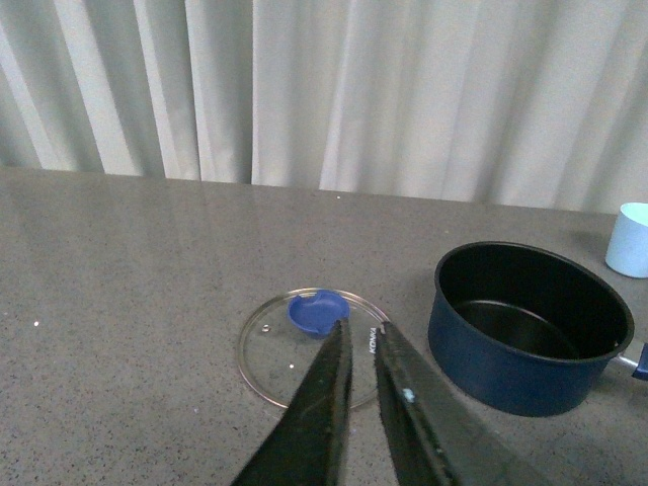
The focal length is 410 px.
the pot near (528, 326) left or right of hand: Right
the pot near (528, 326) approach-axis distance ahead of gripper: 0.272 m
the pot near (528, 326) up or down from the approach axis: Down
